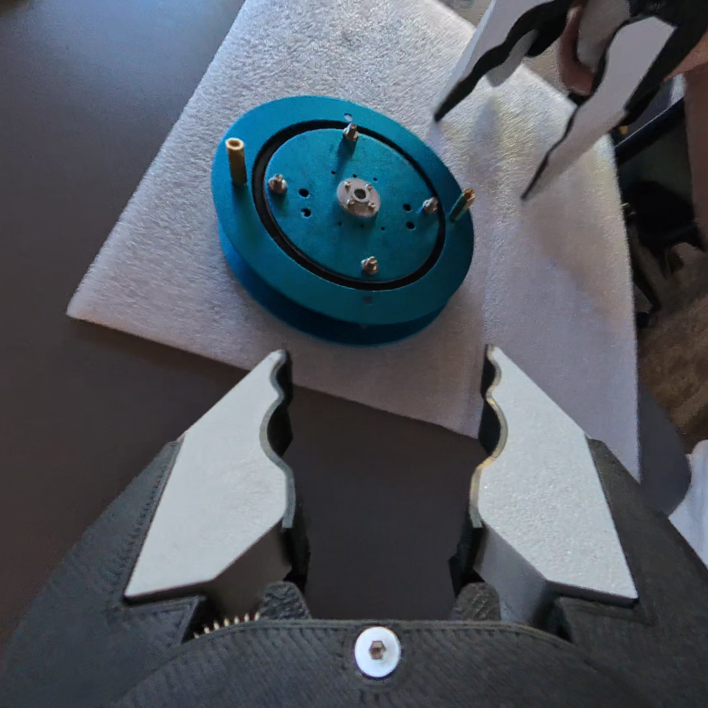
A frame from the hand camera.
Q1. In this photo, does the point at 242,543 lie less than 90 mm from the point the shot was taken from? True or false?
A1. True.

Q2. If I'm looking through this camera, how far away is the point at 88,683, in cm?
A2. Approx. 5.1 cm.

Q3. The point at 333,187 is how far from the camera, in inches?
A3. Approx. 7.1 in.

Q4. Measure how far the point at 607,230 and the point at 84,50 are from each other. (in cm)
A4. Approx. 31.3 cm.

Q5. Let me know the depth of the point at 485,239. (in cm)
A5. Approx. 22.7 cm.

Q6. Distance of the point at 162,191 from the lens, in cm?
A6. Approx. 18.9 cm.

